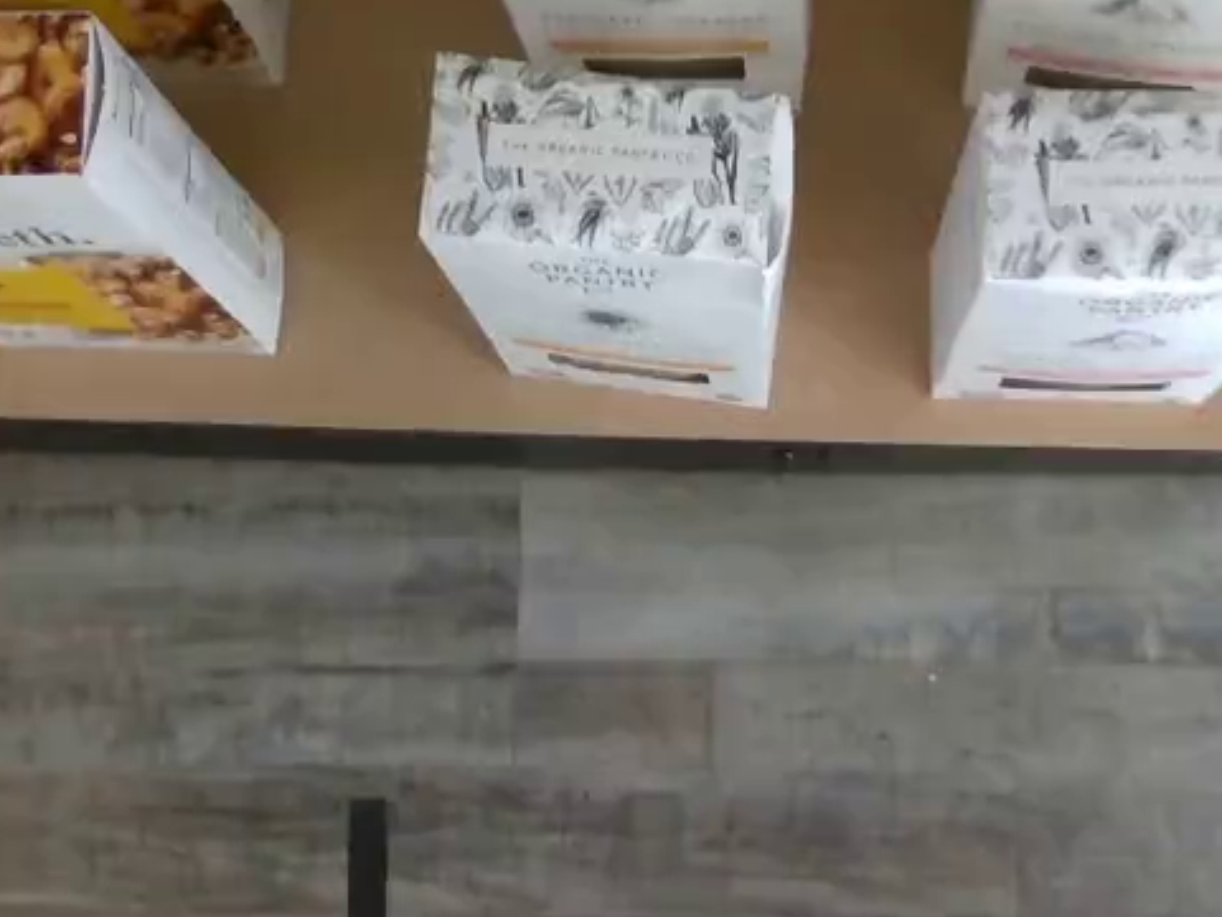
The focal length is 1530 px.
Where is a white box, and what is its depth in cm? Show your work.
Location: (605, 217)
Endpoints: (424, 207), (787, 253)
Size in pixels = √((787 - 424)² + (253 - 207)²) = 366 px
Physical size ≈ 12.3 cm
Distance = focal length · physical size / size in pixels = 1530 · 12.3 / 366 = 51.4 cm
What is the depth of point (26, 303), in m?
0.632
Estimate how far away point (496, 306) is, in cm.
59.1
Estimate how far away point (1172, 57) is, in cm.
62.8
